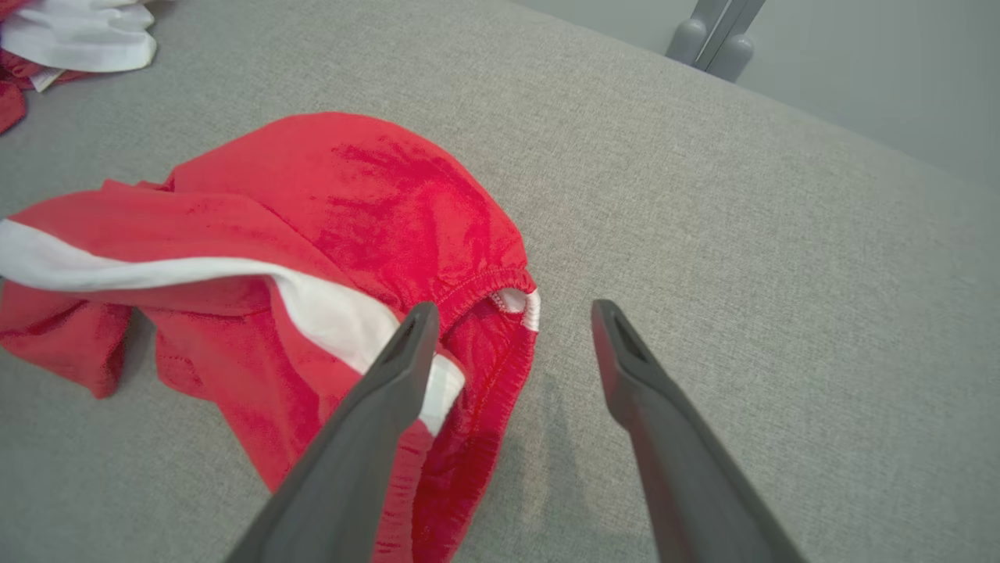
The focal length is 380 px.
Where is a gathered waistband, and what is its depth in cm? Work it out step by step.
Location: (480, 283)
Edge pixels: (435, 300), (540, 299)
Size in the image = √((540 − 435)² + (300 − 299)²) = 105 px
True size ≈ 4.9 cm
Depth = focal length × true size / size in the image = 380 × 4.9 / 105 = 17.7 cm
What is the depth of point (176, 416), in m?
0.191
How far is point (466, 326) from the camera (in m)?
0.197
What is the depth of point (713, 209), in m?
0.239
